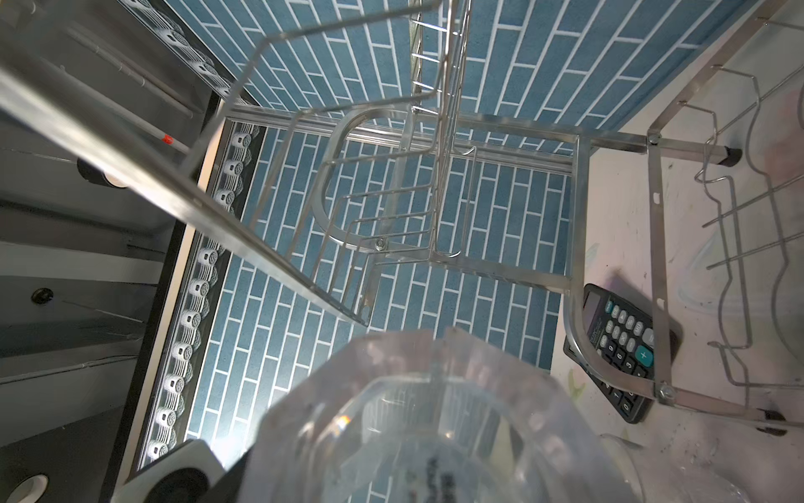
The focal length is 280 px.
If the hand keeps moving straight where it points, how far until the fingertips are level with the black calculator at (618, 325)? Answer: 23.4 centimetres
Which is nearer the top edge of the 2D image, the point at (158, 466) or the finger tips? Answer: the finger tips
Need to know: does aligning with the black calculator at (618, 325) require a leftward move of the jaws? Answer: no
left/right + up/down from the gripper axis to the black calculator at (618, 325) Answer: right 27.8 centimetres, down 14.8 centimetres
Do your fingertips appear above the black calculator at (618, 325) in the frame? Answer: no
